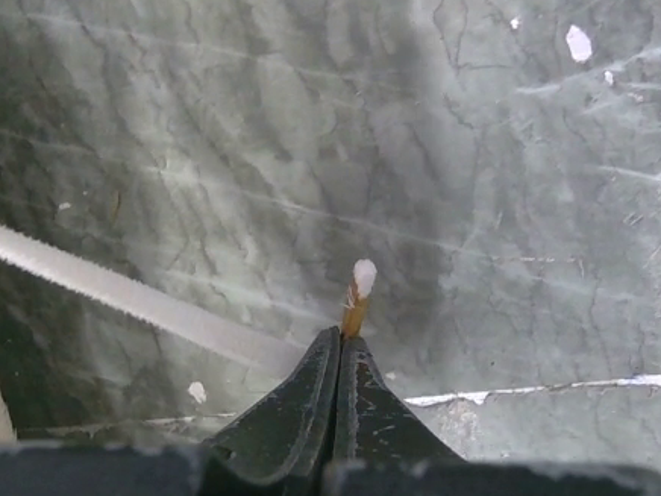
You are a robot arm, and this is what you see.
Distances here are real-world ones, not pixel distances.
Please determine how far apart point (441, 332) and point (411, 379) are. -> My estimate is 17 millimeters.
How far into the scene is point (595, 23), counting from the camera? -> It's roughly 133 millimeters from the lens.
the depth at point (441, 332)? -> Approximately 158 millimeters.
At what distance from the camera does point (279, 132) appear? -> The depth is 160 millimeters.
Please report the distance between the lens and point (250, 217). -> Somewhere near 167 millimeters.
